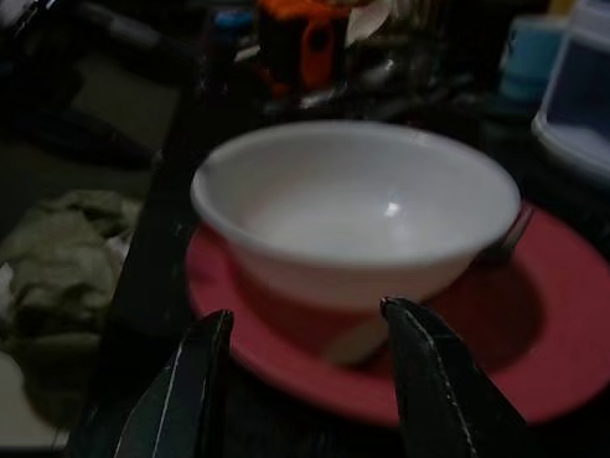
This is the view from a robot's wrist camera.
Relative to the camera, the spot at pixel (305, 224) sits at a depth of 11.7 inches.
The camera is separated from the spot at pixel (98, 127) by 9.1 inches.
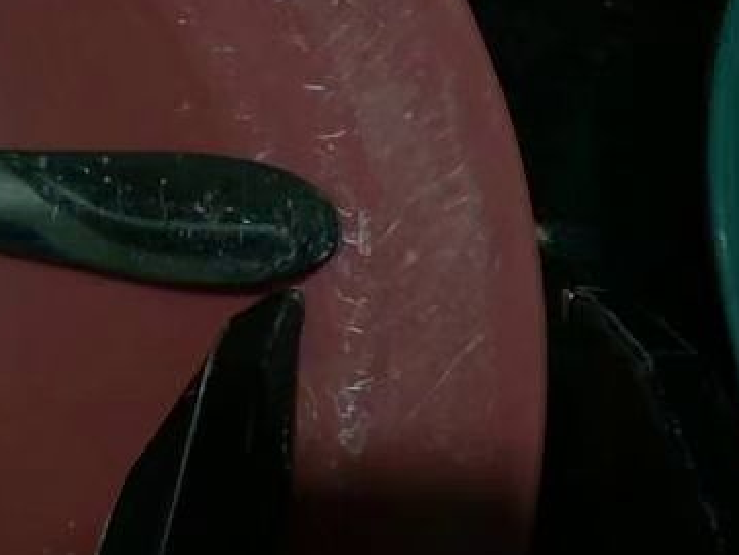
Relative to the camera, the spot at pixel (97, 312) sits at a depth of 3.9 inches.
The camera is separated from the spot at pixel (527, 494) by 3.9 inches.
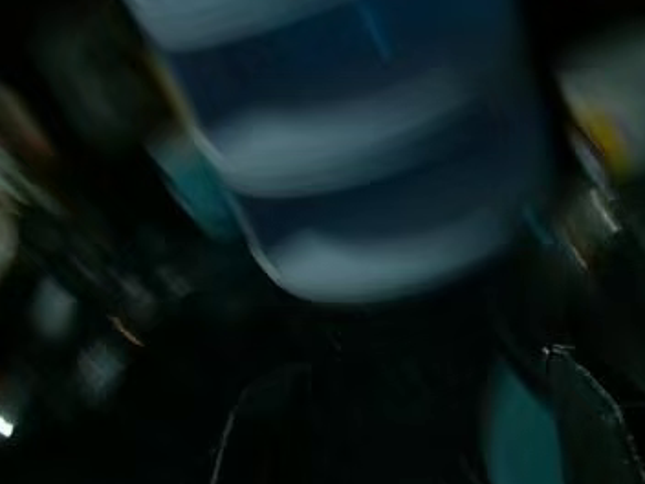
Relative to the camera, the spot at pixel (462, 230) sits at a depth of 18.5 inches.
The camera is separated from the spot at pixel (174, 48) by 17.9 inches.
